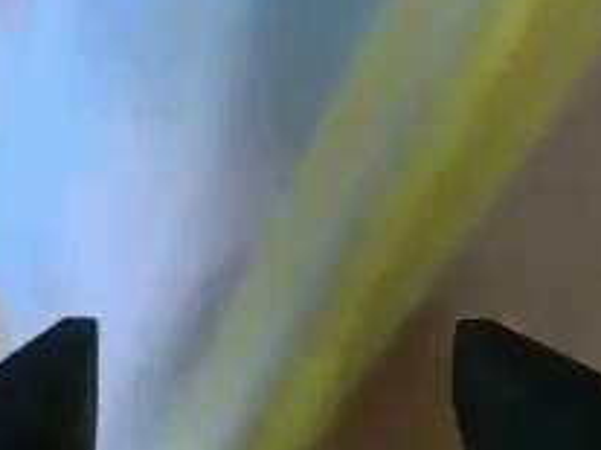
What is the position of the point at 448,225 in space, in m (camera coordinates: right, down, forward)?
(0.022, 0.000, 0.146)

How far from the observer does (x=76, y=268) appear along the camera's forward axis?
19.4 cm

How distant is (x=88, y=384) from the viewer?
88 millimetres

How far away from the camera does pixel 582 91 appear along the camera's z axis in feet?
0.479

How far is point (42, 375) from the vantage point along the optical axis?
8.3 centimetres

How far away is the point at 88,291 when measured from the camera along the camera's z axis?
0.622 ft

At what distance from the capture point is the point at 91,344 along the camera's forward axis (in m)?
0.095

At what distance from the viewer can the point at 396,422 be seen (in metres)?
0.145

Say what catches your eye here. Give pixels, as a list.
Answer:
- pouch (434, 158)

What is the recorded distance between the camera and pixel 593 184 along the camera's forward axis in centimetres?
14.0
